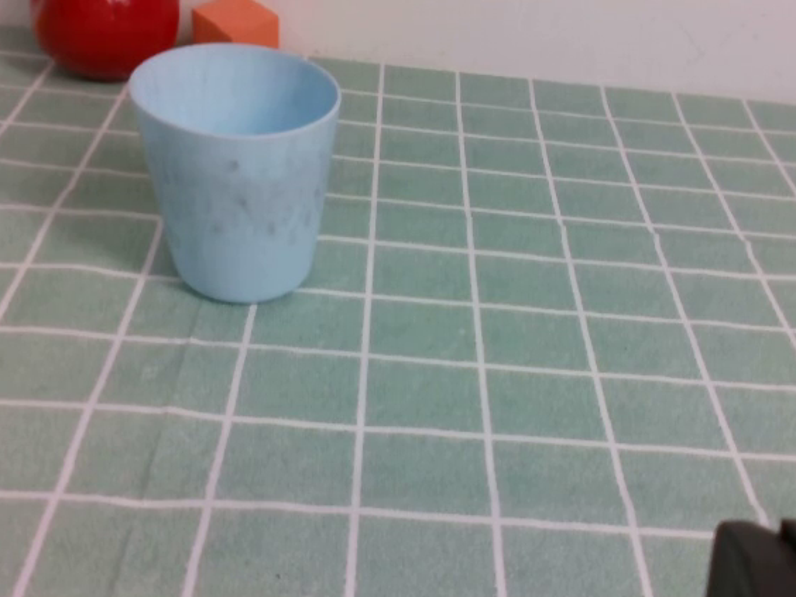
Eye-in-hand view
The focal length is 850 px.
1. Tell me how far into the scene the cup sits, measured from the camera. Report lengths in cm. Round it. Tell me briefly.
Depth: 31 cm.
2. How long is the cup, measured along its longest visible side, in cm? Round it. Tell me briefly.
Maybe 11 cm.
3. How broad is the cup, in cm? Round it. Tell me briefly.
Best guess: 7 cm.
